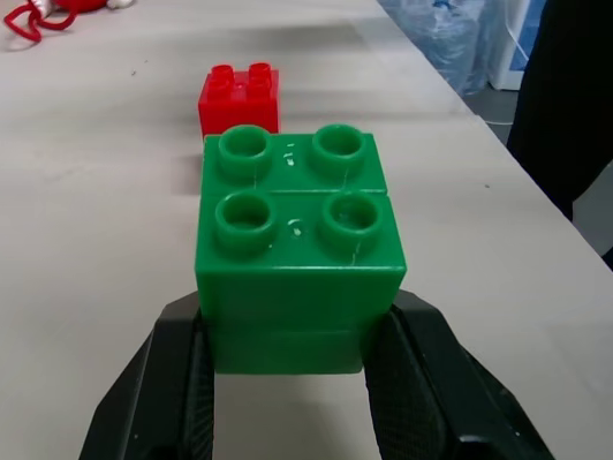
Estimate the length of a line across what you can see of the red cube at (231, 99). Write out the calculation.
Physical size ≈ 3.2 cm
Edge pixels: (198, 102), (277, 97)
Size in the image = √((277 − 198)² + (102 − 97)²) = 79 px
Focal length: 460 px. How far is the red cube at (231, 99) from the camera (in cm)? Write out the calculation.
Depth = focal length × physical size ÷ size in the image = 460 × 3.2 ÷ 79 = 18.6 cm
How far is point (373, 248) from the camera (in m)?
0.074
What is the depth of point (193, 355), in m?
0.073
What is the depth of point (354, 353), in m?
0.089
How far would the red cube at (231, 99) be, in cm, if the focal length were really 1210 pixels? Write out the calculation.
Depth = focal length × physical size ÷ size in the image = 1210 × 3.2 ÷ 79 = 49.0 cm
